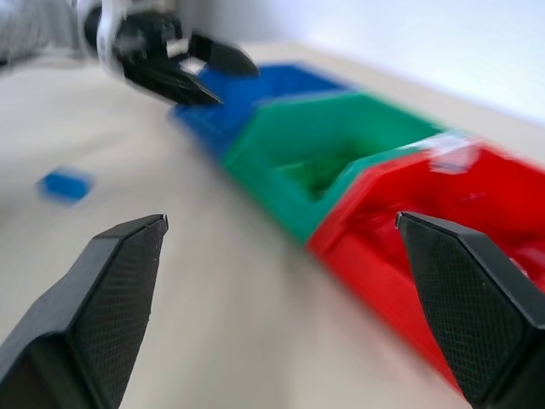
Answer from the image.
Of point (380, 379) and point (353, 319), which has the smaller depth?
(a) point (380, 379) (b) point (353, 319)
(a) point (380, 379)
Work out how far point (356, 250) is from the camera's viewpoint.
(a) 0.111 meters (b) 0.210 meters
(b) 0.210 meters
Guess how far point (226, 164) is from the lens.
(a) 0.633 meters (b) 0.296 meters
(b) 0.296 meters
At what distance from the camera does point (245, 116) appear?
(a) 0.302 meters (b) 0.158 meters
(a) 0.302 meters
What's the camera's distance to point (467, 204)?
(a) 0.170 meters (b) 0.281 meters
(b) 0.281 meters
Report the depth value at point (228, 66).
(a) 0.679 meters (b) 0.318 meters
(b) 0.318 meters
